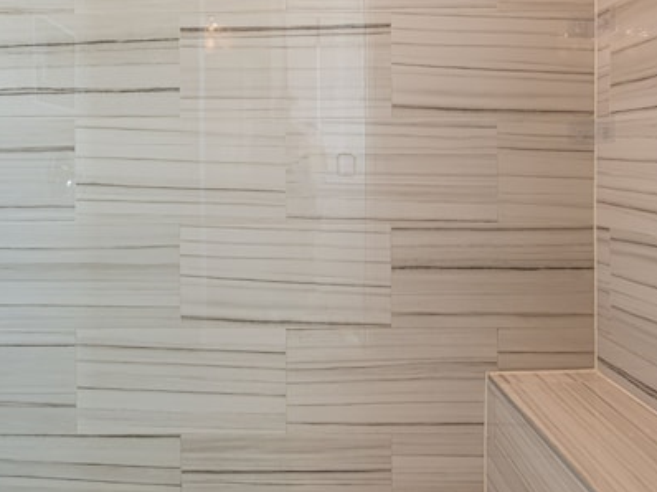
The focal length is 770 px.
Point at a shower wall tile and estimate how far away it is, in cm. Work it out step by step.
Location: (180, 380)
Edges: (78, 383), (284, 378)
Apparent size = sqrt((284 - 78)^2 + (383 - 378)^2) = 206 px
True size ≈ 58.2 cm
Distance from the camera = focal length * true size / apparent size = 770 * 58.2 / 206 = 217.5 cm
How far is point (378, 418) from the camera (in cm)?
216.0
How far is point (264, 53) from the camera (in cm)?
214.8
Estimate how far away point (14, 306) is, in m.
2.183
